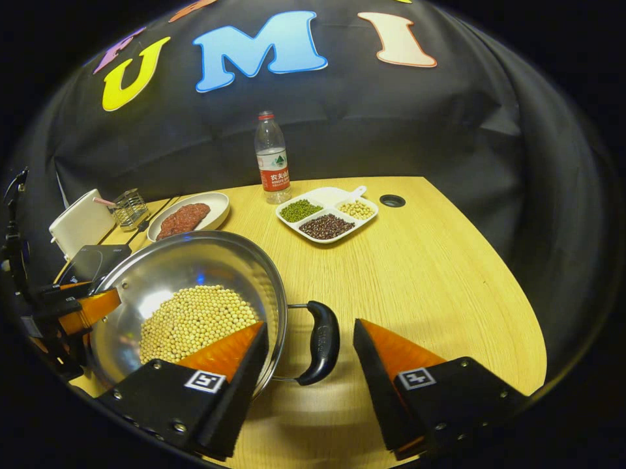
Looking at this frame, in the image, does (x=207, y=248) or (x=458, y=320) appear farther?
(x=207, y=248)

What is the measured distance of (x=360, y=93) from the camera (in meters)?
0.380

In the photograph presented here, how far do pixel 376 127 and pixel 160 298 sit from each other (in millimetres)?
583

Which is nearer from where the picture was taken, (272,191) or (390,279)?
(390,279)

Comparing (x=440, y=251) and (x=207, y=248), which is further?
(x=440, y=251)

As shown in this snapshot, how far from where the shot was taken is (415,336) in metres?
0.177

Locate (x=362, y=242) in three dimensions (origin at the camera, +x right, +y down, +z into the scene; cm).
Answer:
(7.6, 1.4, 31.5)

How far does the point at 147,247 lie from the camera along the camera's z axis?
225 mm

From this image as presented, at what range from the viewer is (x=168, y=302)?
22.1 cm

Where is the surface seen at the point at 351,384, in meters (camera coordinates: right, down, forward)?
(0.037, 0.157, 0.144)

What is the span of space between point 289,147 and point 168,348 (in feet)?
1.706

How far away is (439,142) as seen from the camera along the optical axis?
16.99 inches

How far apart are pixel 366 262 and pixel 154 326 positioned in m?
0.307

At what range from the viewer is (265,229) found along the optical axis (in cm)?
37.1

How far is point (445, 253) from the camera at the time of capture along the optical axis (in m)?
0.270

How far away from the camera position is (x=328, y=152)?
1.598ft

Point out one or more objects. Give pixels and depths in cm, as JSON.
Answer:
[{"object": "pot", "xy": [195, 260], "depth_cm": 24.8}]
